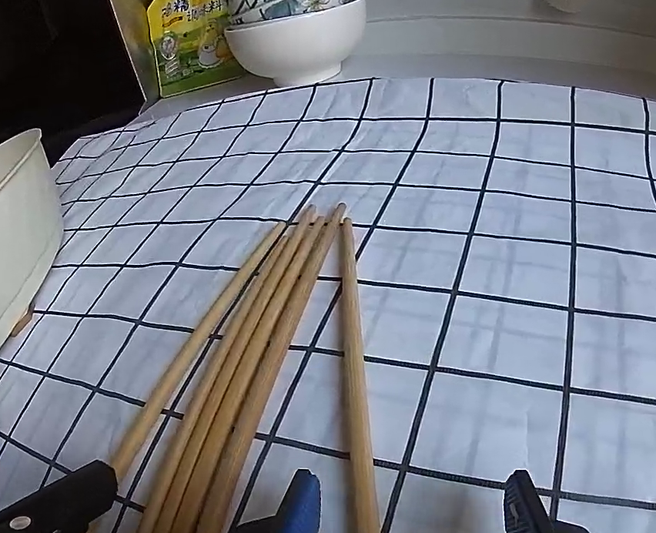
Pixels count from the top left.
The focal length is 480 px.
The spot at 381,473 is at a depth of 0.132 metres.
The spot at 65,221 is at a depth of 0.348 metres.
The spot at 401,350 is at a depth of 0.167 metres.
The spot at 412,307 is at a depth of 0.182 metres.
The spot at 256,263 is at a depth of 0.225 metres.
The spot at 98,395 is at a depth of 0.186 metres.
